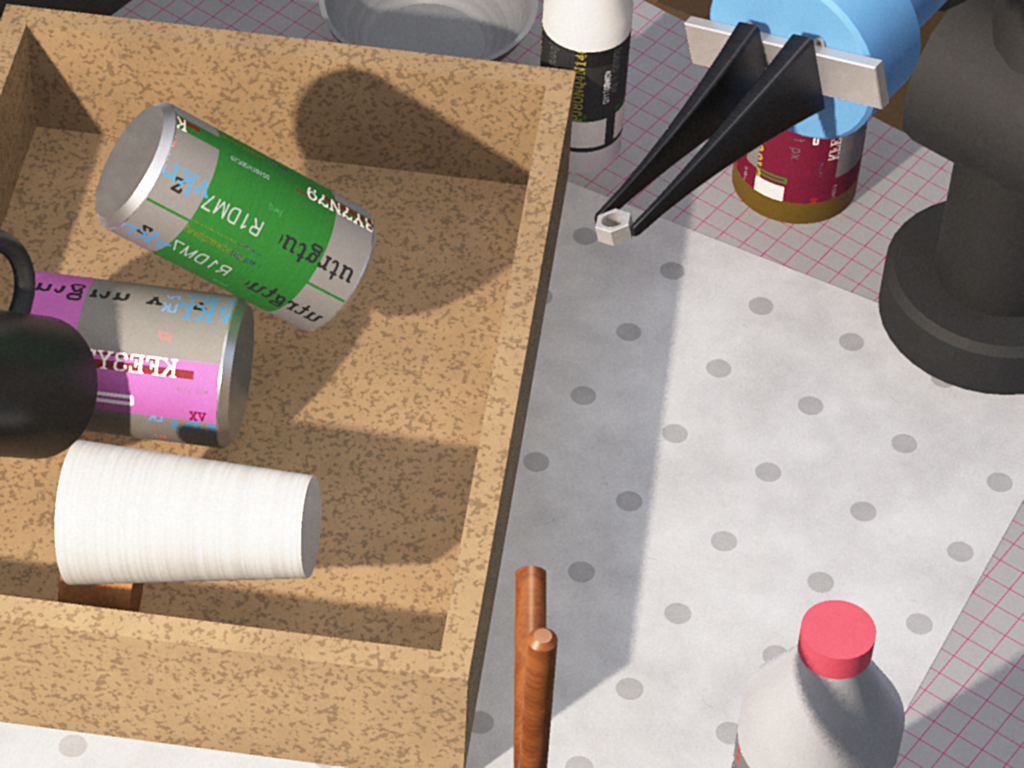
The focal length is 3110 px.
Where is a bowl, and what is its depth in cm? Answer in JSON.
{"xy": [433, 25], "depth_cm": 173.6}
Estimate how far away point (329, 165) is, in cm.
165.6
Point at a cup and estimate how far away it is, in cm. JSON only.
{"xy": [181, 519], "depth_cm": 136.8}
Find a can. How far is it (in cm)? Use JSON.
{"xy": [159, 356], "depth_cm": 146.5}
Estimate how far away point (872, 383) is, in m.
1.57
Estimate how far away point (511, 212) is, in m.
1.64
